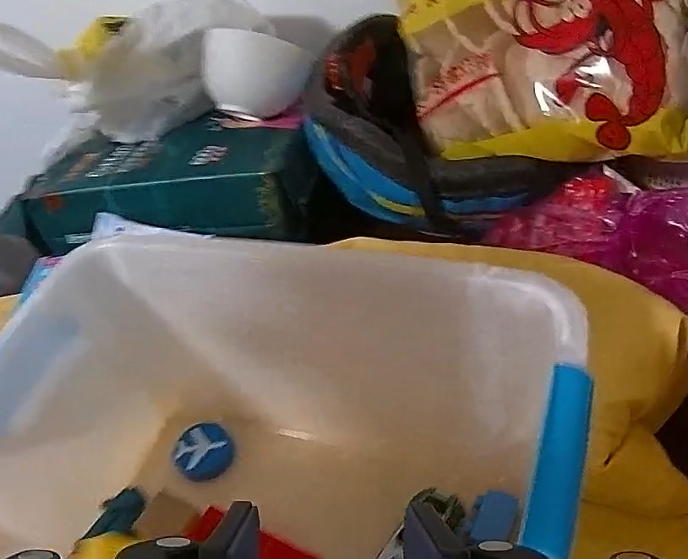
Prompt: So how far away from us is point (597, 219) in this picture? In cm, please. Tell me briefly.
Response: It's about 40.8 centimetres away.

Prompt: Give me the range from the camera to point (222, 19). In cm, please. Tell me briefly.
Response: That's 51.5 centimetres.

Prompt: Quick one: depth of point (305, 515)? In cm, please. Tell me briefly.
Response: Point (305, 515) sits about 34.8 centimetres away.

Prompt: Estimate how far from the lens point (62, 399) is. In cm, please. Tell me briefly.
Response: Around 32.8 centimetres.

